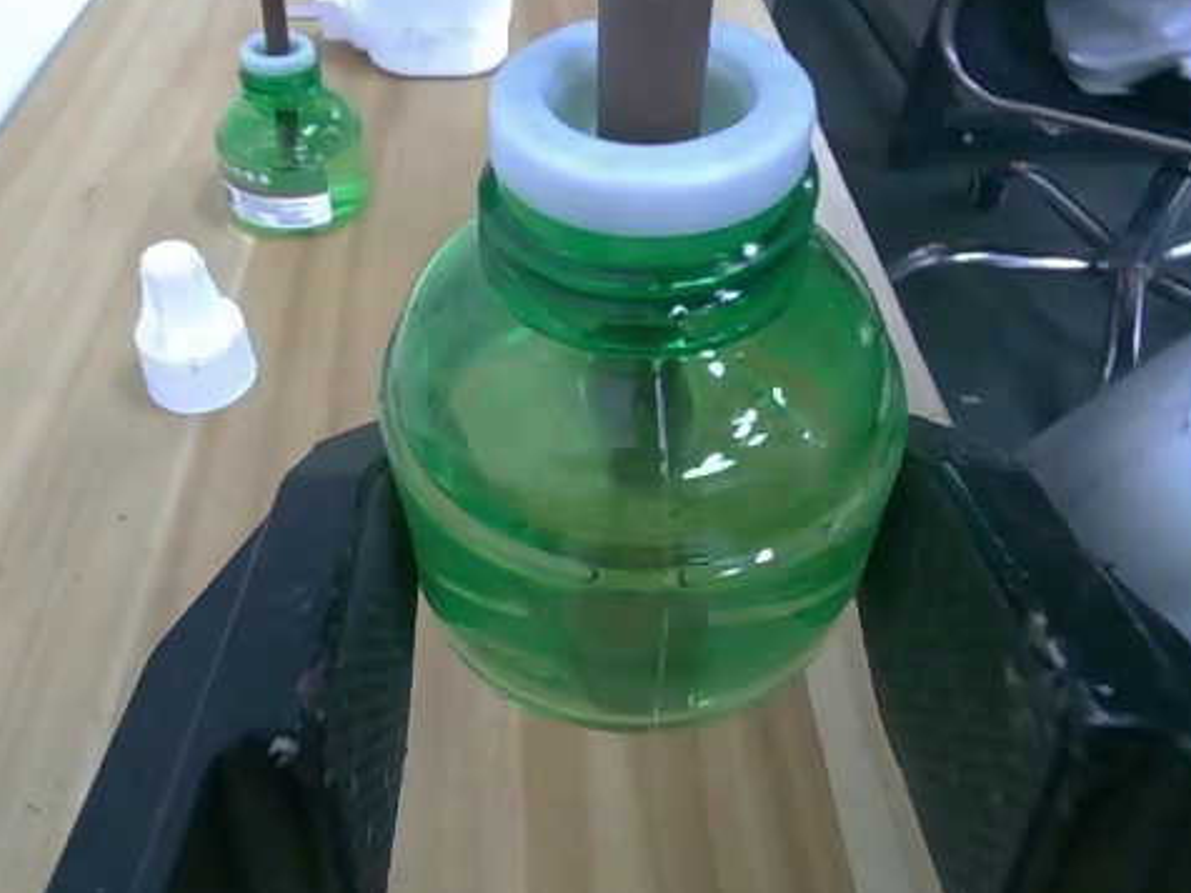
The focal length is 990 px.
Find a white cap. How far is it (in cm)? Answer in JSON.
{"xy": [191, 331], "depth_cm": 23.0}
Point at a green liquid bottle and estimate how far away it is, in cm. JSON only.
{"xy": [641, 456], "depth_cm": 6.9}
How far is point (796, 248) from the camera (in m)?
0.067
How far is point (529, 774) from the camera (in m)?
0.183
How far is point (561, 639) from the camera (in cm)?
7.7
